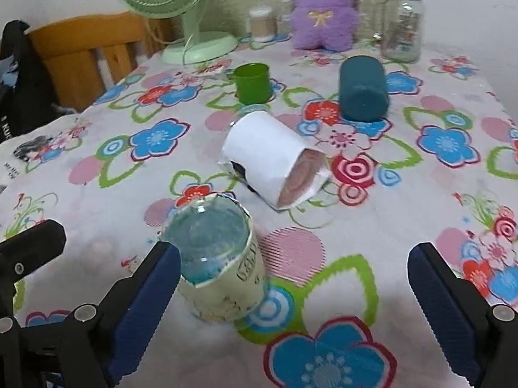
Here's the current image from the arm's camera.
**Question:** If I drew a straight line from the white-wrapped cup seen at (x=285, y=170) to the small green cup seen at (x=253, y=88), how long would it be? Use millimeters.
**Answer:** 220

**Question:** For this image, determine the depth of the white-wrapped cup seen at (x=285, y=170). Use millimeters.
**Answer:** 254

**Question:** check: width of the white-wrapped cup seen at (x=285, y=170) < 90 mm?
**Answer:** Yes.

